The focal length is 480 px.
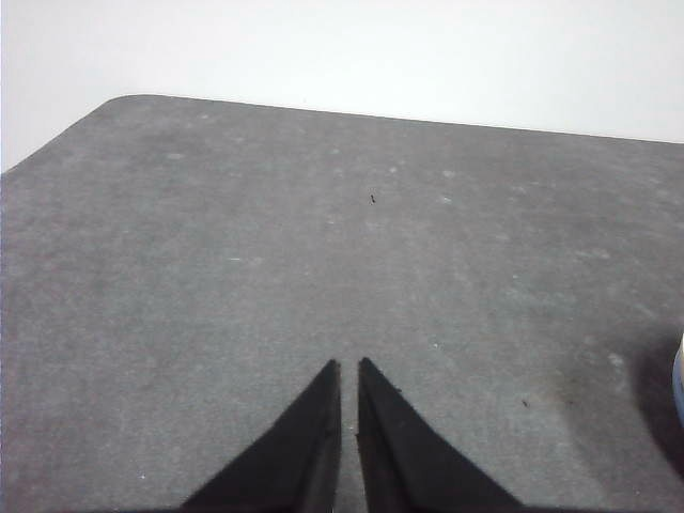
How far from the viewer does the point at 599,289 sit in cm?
38.9

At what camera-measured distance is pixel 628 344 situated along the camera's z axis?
1.093 feet

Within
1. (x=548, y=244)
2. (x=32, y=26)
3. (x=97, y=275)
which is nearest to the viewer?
(x=97, y=275)

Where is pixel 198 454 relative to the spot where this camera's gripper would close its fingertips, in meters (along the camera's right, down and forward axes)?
(-0.074, 0.065, 0.110)

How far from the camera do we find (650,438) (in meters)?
0.268

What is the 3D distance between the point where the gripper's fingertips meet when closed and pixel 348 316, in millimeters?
206

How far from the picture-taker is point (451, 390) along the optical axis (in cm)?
28.2

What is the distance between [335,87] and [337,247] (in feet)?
1.247

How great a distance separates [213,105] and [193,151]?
0.574 ft

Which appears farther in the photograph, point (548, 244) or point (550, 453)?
point (548, 244)

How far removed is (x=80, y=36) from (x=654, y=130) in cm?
84.2

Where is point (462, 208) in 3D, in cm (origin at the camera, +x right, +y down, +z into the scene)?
(11.3, -4.8, 48.7)

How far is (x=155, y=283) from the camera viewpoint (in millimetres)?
339

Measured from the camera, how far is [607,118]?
0.741 metres

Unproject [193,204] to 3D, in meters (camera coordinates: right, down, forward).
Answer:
(-0.141, -0.047, 0.440)

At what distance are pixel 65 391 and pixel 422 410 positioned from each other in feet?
0.625

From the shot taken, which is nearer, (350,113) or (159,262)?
(159,262)

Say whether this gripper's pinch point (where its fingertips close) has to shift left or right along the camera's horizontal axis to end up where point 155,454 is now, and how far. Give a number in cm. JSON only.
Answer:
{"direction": "left", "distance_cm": 9.3}

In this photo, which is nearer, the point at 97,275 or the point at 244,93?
the point at 97,275

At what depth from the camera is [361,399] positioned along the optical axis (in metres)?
0.106

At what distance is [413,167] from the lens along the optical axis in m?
0.569

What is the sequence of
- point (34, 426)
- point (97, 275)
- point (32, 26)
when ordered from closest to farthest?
point (34, 426) → point (97, 275) → point (32, 26)

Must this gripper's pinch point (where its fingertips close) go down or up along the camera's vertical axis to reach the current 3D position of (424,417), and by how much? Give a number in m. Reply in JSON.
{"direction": "down", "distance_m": 0.058}

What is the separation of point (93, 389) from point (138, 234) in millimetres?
160

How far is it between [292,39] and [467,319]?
0.496 meters

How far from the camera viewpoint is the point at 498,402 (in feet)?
0.914

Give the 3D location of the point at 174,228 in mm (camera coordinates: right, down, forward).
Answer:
(-145, -24, 404)
